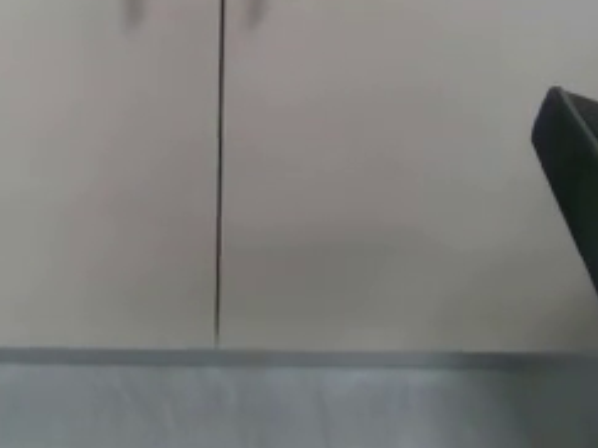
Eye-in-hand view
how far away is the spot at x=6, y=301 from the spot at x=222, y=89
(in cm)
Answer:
Around 32.6 cm.
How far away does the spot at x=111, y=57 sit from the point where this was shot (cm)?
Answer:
Around 53.3 cm.
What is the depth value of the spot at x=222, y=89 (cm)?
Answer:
Around 56.4 cm.
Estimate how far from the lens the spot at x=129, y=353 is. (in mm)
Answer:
Around 890 mm.
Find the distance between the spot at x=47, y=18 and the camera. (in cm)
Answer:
Around 50.3 cm.
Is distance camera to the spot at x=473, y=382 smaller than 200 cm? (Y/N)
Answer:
Y.
